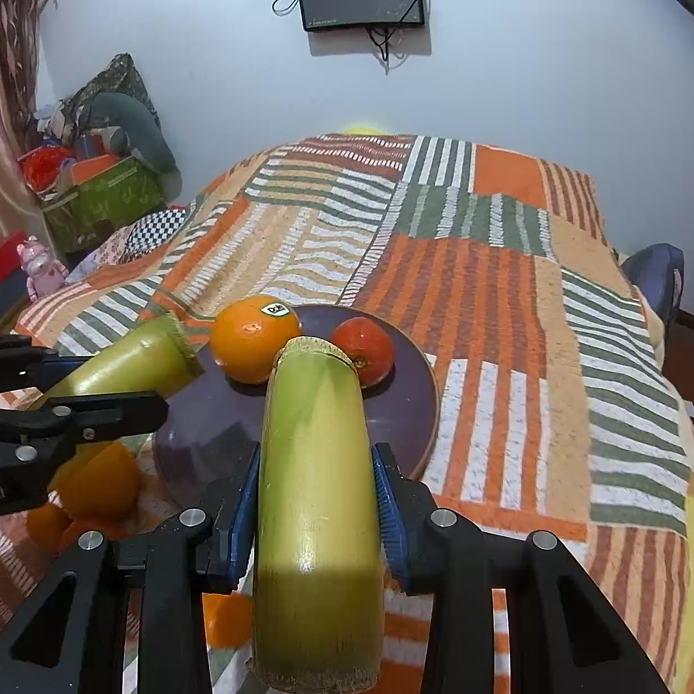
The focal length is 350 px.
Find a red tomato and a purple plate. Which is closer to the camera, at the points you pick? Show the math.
Red tomato: pixel (359, 338), depth ≈ 21.5 cm
Purple plate: pixel (217, 413), depth ≈ 23.9 cm
Compare the depths: 21.5 < 23.9
Closer to the camera: red tomato
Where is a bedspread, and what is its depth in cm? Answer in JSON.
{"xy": [480, 250], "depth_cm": 32.7}
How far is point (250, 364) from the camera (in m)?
0.226
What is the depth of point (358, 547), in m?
0.080
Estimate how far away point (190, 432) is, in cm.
22.7
